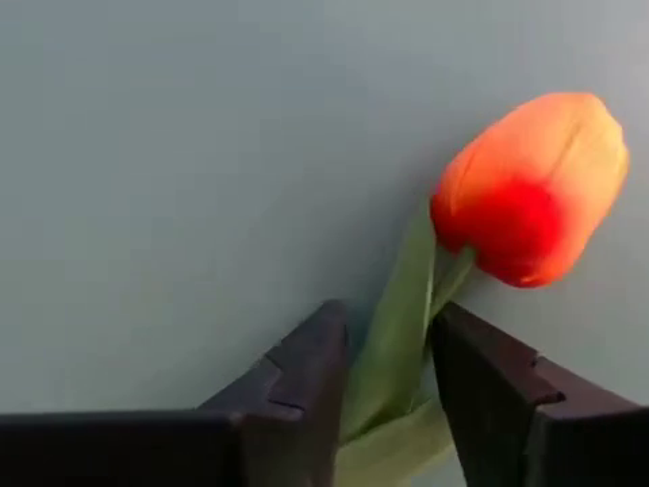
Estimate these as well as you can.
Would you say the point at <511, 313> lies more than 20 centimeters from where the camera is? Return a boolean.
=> false
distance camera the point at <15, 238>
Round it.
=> approx. 11 centimeters
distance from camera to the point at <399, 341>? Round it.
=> approx. 9 centimeters
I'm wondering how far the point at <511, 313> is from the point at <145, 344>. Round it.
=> approx. 9 centimeters
